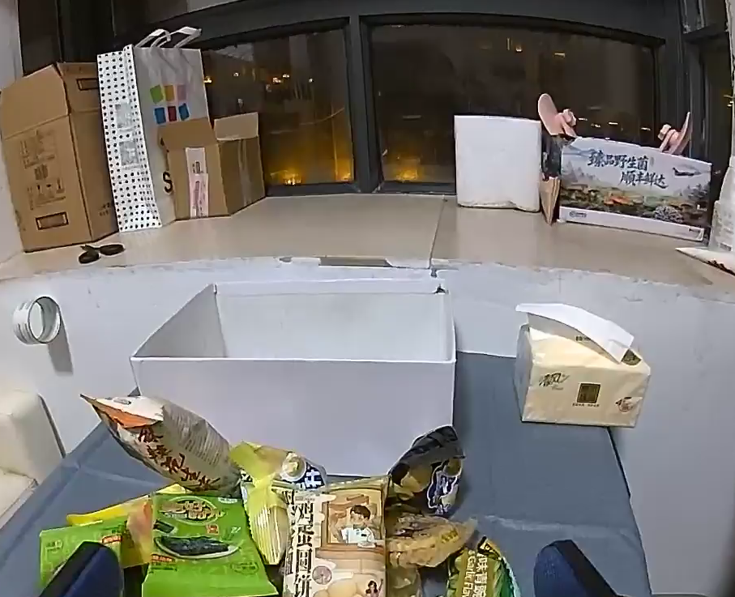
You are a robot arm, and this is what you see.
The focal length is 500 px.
Guess how far the point at 382,317 is from the lens.
Answer: 0.584m
Say how far the point at 204,536 is from the point at 578,48.
Answer: 1.143m
What is the distance between the camera and the point at 121,66?
Answer: 0.827m
